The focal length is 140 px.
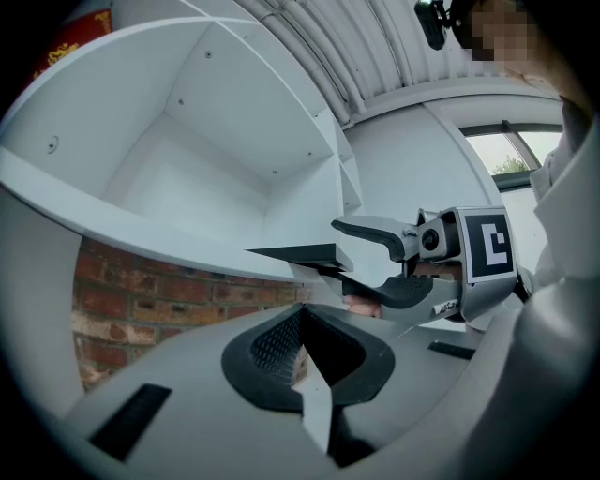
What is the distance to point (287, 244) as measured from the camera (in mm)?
356

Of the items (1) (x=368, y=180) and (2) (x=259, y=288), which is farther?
(1) (x=368, y=180)

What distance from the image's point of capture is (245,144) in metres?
0.330

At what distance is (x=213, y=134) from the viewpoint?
287mm

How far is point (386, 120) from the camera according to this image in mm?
1036

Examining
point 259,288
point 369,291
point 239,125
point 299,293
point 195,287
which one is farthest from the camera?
point 299,293

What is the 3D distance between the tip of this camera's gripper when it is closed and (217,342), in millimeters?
74

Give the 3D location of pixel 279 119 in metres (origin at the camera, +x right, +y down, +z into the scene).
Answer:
(-0.049, -0.270, 0.265)

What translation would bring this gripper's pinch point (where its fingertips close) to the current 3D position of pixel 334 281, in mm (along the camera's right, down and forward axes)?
(34, 3, 67)

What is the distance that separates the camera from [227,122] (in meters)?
0.261

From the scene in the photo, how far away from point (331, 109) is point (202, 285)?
1471 millimetres

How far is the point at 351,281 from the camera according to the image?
0.527 feet

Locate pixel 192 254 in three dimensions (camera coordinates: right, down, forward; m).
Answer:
(-0.066, 0.010, 0.073)

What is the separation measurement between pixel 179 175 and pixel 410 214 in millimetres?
1077

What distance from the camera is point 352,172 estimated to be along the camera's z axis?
2.190ft

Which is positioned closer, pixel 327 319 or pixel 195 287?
pixel 327 319

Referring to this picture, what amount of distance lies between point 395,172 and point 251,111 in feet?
3.406

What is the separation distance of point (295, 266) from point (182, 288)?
12.79 inches

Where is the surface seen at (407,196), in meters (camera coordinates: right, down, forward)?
(0.694, -0.275, 0.786)

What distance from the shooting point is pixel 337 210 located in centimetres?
30.4

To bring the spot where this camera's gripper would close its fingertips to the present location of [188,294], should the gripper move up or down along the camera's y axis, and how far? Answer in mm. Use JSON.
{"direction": "down", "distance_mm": 89}

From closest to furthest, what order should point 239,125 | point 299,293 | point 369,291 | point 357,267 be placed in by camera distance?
point 369,291, point 239,125, point 357,267, point 299,293

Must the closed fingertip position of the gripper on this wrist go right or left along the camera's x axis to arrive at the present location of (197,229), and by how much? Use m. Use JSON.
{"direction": "left", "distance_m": 0.246}

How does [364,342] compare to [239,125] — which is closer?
[364,342]

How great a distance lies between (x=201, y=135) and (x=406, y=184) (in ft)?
3.674

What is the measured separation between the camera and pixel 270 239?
0.400 m

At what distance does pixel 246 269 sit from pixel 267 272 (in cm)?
2.2
